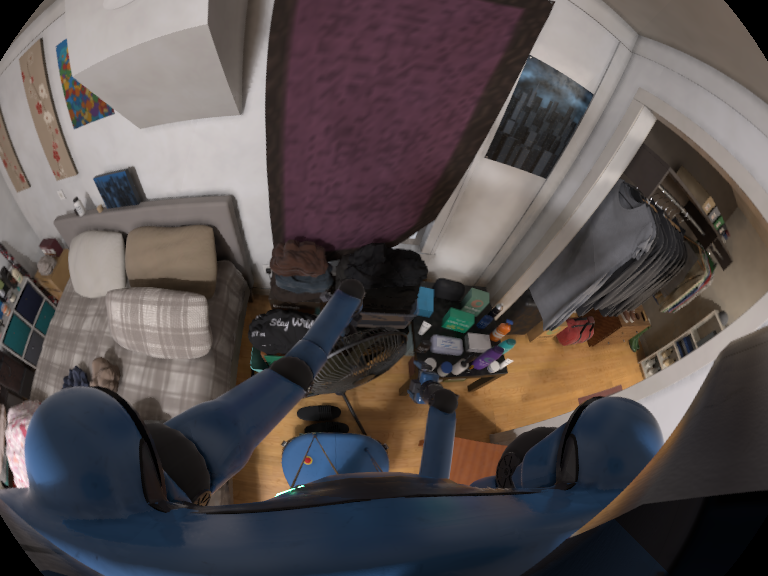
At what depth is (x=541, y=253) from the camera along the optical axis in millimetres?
1351

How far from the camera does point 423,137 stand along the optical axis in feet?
3.200

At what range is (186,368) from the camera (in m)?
0.993

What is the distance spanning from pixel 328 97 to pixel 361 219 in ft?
2.136

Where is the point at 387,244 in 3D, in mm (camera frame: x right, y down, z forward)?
(20, -247, 1513)

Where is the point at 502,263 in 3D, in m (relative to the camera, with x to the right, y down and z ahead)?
(0.827, -0.171, 1.747)

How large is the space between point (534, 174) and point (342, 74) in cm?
103.6

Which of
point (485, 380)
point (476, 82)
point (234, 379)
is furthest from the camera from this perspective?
point (485, 380)

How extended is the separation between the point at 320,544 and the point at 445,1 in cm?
118.0

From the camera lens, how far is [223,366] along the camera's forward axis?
1167 millimetres

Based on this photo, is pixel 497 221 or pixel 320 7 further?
pixel 497 221

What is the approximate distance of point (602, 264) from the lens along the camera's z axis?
3.486 ft

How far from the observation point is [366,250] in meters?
1.294

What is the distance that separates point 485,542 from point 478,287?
6.032ft

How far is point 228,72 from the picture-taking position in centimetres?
59.8

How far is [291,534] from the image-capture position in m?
0.076

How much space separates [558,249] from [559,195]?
315 mm

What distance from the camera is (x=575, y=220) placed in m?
1.134

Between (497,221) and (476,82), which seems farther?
(497,221)

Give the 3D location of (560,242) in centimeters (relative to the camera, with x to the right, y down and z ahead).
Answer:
(99.4, -25.6, 127.4)

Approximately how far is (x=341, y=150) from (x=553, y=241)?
1187mm

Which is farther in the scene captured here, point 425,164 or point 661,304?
point 661,304

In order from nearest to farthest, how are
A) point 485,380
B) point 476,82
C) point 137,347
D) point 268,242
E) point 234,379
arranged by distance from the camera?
point 476,82
point 137,347
point 234,379
point 268,242
point 485,380
